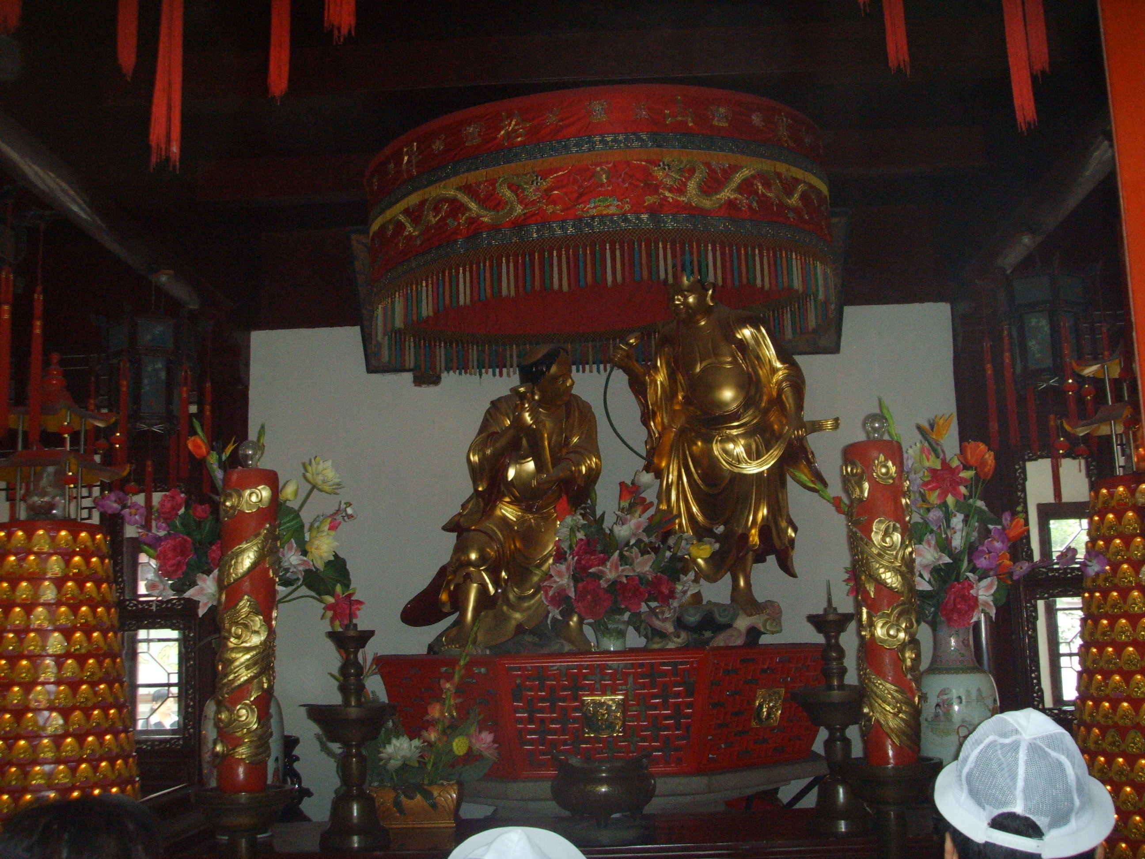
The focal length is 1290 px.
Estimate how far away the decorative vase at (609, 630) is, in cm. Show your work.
Endpoints: (590, 625), (628, 625)
True span ~ 14.0 cm
Span in the image = 628 - 590 = 38 px
Distance = focal length * true span / span in the image = 1290 * 14.0 / 38 = 475.3 cm
